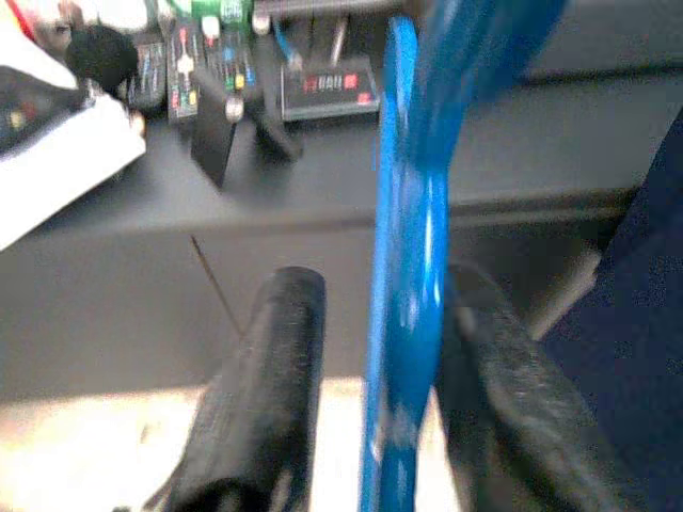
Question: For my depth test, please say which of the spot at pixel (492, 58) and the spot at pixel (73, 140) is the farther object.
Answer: The spot at pixel (73, 140)

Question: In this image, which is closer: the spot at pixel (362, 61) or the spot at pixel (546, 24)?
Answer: The spot at pixel (546, 24)

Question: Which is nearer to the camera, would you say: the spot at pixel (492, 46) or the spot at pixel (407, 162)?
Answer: The spot at pixel (492, 46)

